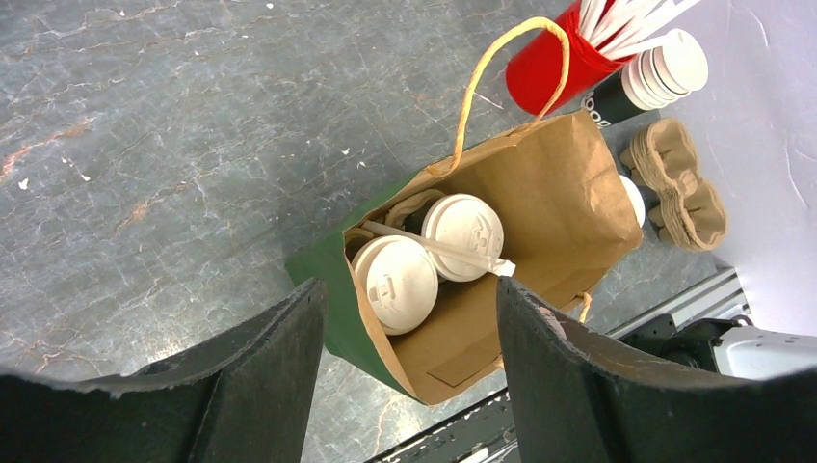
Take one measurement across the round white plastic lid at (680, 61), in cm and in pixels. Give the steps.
Physical size ≈ 7.7 cm
Endpoints: (666, 42), (700, 87)
Size in pixels = sqrt((700 - 666)^2 + (87 - 42)^2) = 56 px
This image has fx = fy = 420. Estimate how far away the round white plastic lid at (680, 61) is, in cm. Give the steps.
Distance = focal length * physical size / size in pixels = 420 * 7.7 / 56 = 57.8 cm
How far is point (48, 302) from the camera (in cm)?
38.2
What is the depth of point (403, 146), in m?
0.55
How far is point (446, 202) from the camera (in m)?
0.41
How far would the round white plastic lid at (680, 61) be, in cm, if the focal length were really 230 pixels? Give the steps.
Distance = focal length * physical size / size in pixels = 230 * 7.7 / 56 = 31.6 cm
